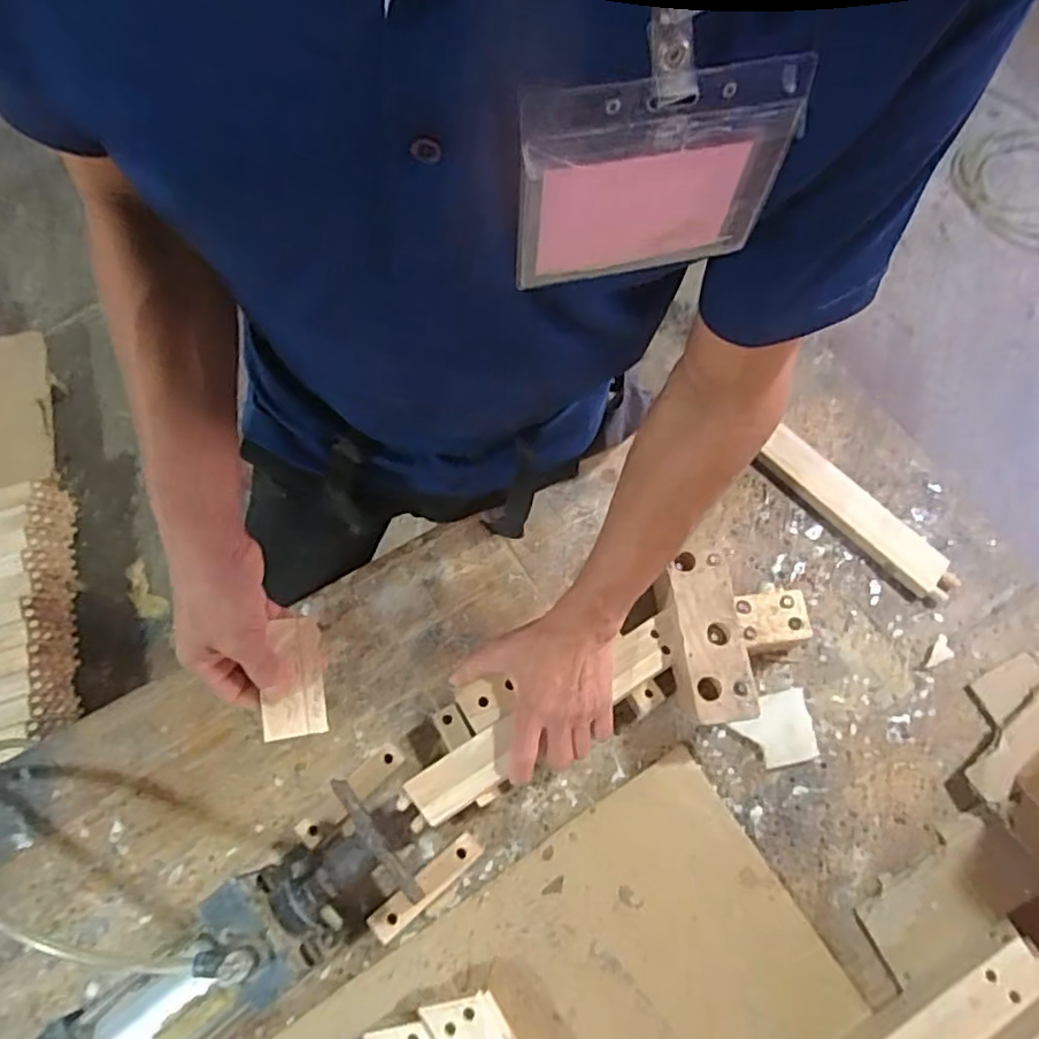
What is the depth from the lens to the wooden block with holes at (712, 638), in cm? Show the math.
Opposite edges: (683, 550), (724, 723)
Real size across the line of sight ~ 16.7 cm
Size in pixels = sqrt((724 - 683)**2 + (723 - 550)**2) = 178 px
Focal length ~ 700 px
Distance from the camera = focal length * real size / size in pixels = 700 * 16.7 / 178 = 65.7 cm
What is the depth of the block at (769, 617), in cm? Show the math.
Opposite edges: (739, 626), (808, 614)
Real size across the line of sight ~ 6.7 cm
Size in pixels = sqrt((808 - 739)**2 + (626 - 614)**2) = 70 px
Distance from the camera = focal length * real size / size in pixels = 700 * 6.7 / 70 = 67.0 cm
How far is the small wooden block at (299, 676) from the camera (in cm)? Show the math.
Opposite edges: (288, 616), (295, 738)
Real size across the line of sight ~ 9.2 cm
Size in pixels = sqrt((295 - 288)**2 + (738 - 616)**2) = 122 px
Distance from the camera = focal length * real size / size in pixels = 700 * 9.2 / 122 = 52.8 cm
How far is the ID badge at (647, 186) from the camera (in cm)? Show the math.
Opposite edges: (520, 175), (796, 133)
Real size across the line of sight ~ 10.4 cm
Size in pixels = sqrt((796 - 520)**2 + (175 - 133)**2) = 279 px
Distance from the camera = focal length * real size / size in pixels = 700 * 10.4 / 279 = 26.1 cm
